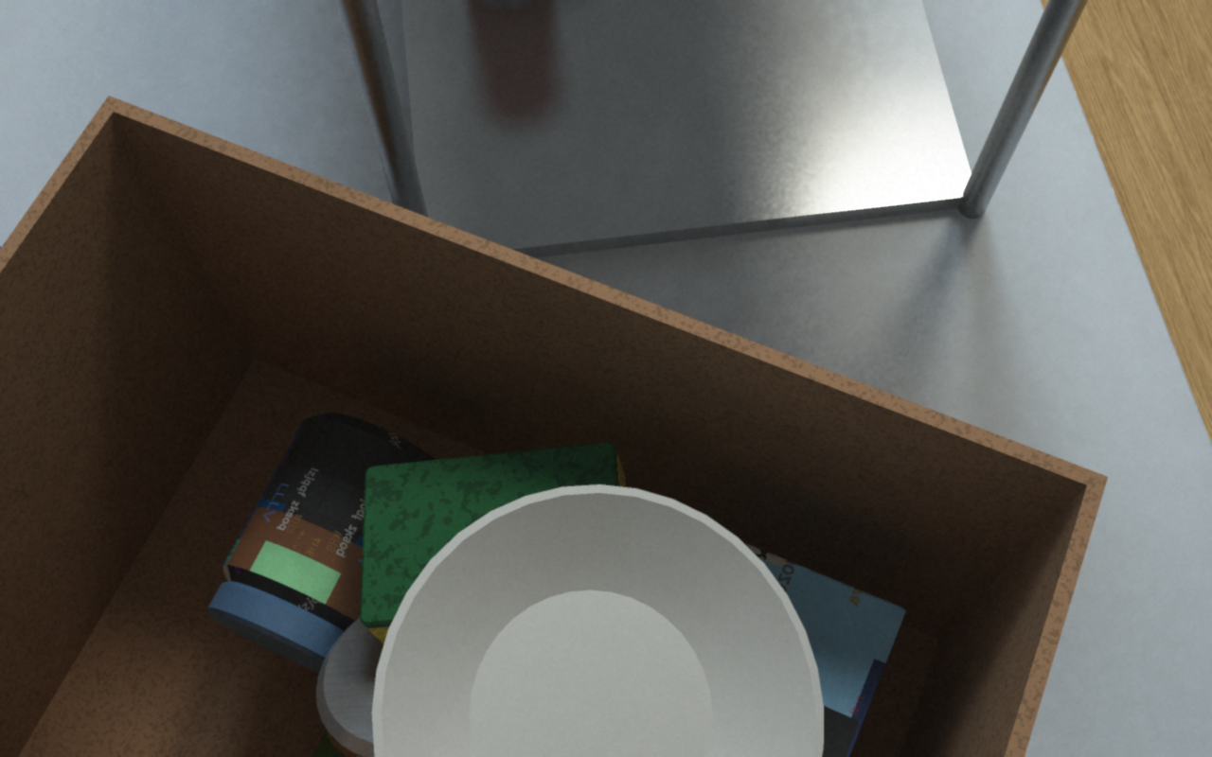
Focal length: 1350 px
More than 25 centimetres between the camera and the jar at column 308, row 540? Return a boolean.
True
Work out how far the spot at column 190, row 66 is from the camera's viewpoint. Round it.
Around 78 centimetres
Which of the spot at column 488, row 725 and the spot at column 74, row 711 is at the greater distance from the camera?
The spot at column 74, row 711
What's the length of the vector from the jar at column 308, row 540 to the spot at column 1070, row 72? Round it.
Around 141 centimetres
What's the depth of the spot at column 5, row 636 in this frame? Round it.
Around 56 centimetres
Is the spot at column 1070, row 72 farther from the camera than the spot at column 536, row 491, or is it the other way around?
The spot at column 1070, row 72
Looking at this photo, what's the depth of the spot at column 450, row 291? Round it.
Around 51 centimetres
